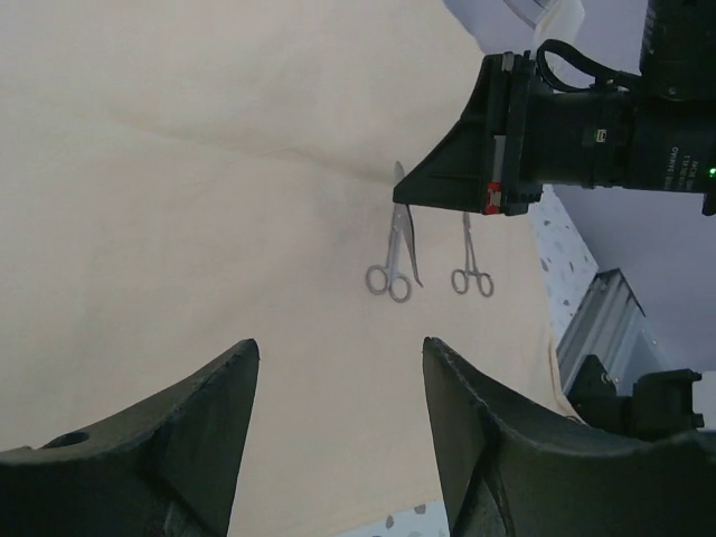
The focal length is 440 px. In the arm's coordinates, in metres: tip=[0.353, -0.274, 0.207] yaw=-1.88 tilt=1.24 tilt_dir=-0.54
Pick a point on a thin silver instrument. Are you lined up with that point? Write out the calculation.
Thin silver instrument: pixel (401, 226)
Going straight down, the gripper lands at: (197, 382)
Gap right in the image ≈ 0.185 m
Gap up in the image ≈ 0.165 m
Image right, in the arm's axes = (cos(yaw), sin(yaw)) = (cos(-1.88), sin(-1.88)) = (-0.304, -0.953)
Image up, in the arm's axes = (-sin(yaw), cos(yaw)) = (0.953, -0.304)
Move = gap right × image right + gap up × image up = 0.185 × (-0.304, -0.953) + 0.165 × (0.953, -0.304) = (0.101, -0.226) m
Target = tip + move = (0.353, -0.274) + (0.101, -0.226) = (0.454, -0.500) m
Distance to move = √(0.101² + (-0.226)²) = 0.248 m
Lined up (within 0.02 m)? 0.248 ≥ 0.02, so no
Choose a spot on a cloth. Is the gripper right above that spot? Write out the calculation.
Cloth: pixel (199, 151)
Going straight down, the gripper lands at: (197, 382)
Gap right in the image ≈ -0.020 m
Gap up in the image ≈ 0.175 m
Image right, in the arm's axes = (cos(yaw), sin(yaw)) = (cos(-1.88), sin(-1.88)) = (-0.304, -0.953)
Image up, in the arm's axes = (-sin(yaw), cos(yaw)) = (0.953, -0.304)
Move = gap right × image right + gap up × image up = -0.020 × (-0.304, -0.953) + 0.175 × (0.953, -0.304) = (0.173, -0.034) m
Target = tip + move = (0.353, -0.274) + (0.173, -0.034) = (0.526, -0.308) m
Distance to move = √(0.173² + (-0.034)²) = 0.176 m
Lined up (within 0.02 m)? 0.176 ≥ 0.02, so no
